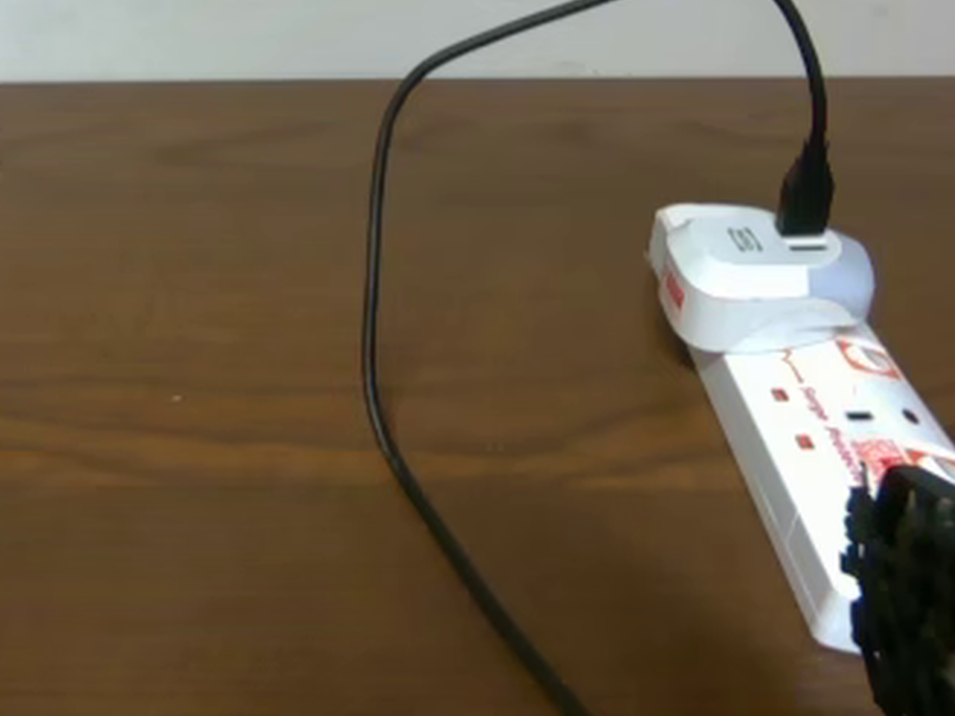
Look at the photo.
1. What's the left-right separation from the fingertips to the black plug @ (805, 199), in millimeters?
Should be 155 mm to the right.
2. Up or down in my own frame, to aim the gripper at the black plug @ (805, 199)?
Move down.
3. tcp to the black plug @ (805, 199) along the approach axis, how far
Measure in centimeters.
Roughly 23.9 cm.
